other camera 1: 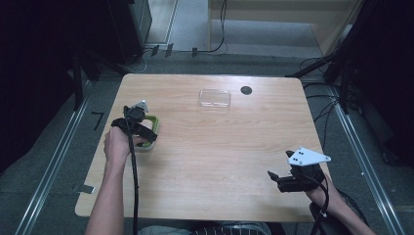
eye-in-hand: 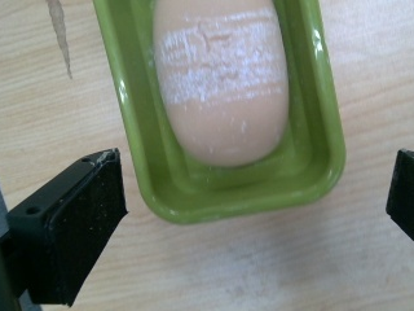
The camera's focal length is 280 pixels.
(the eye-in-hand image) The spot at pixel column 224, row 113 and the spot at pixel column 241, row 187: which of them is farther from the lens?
the spot at pixel column 241, row 187
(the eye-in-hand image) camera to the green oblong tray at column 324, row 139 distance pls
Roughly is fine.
5 inches
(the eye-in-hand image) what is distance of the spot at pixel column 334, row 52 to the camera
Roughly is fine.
6 inches
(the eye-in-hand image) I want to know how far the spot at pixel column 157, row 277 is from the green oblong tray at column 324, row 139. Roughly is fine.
5 inches
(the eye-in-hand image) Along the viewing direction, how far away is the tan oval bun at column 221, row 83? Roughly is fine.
4 inches
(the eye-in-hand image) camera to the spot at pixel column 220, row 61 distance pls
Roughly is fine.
4 inches
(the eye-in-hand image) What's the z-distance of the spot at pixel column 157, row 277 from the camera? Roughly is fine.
7 inches
